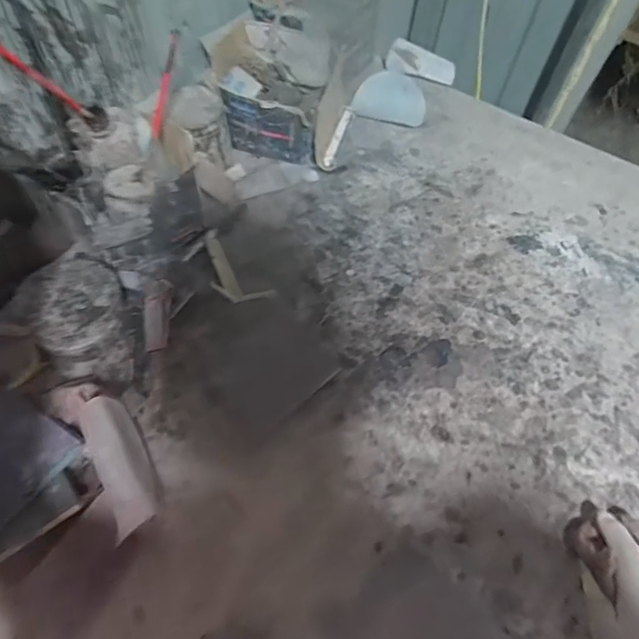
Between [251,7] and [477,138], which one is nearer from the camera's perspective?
[251,7]

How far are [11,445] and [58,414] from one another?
0.155 ft

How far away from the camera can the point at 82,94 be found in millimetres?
566

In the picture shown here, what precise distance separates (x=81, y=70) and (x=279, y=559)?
56.8 cm

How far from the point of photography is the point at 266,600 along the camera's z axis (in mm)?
433

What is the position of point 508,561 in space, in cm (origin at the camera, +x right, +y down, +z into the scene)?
(17.9, 22.9, 45.6)

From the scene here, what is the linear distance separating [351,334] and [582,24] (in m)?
0.942

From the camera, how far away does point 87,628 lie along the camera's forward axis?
1.361ft

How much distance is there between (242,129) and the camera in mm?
663

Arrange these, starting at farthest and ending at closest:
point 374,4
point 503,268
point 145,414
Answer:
1. point 374,4
2. point 503,268
3. point 145,414

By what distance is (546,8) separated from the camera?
1056 mm

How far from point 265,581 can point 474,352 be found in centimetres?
32.8

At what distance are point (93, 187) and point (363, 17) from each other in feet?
1.512

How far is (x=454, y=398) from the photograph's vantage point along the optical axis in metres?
0.536

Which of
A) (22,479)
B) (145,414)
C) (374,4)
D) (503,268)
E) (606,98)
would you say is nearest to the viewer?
(22,479)

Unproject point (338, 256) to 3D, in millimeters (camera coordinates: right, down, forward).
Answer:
(24, -82, 631)

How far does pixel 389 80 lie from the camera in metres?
0.770

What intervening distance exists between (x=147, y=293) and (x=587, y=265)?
563mm

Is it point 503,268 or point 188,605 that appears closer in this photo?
point 188,605

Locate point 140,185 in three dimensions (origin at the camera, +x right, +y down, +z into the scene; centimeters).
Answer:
(-20.4, -15.2, 55.0)

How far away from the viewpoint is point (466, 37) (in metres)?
1.221

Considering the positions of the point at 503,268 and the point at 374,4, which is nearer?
the point at 503,268

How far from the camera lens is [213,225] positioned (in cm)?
63.6
